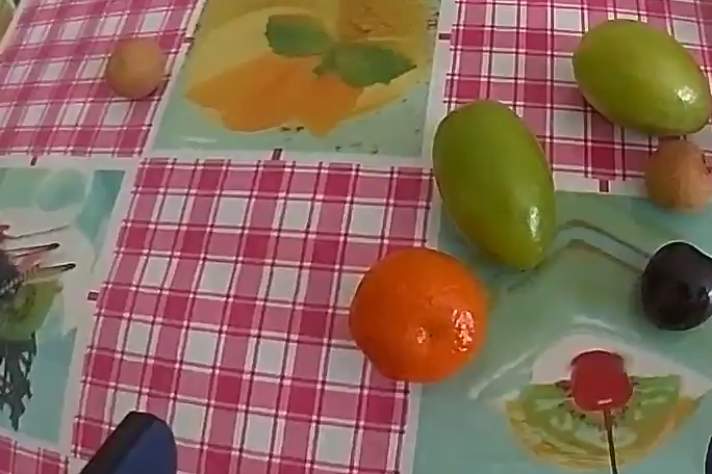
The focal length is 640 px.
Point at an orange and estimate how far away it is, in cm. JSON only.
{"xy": [422, 308], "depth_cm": 17.6}
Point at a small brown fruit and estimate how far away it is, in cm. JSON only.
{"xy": [676, 172], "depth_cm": 20.1}
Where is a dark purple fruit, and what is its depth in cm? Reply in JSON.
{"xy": [682, 285], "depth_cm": 18.8}
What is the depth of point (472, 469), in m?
0.187
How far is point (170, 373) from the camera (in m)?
0.205
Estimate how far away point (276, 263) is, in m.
0.219
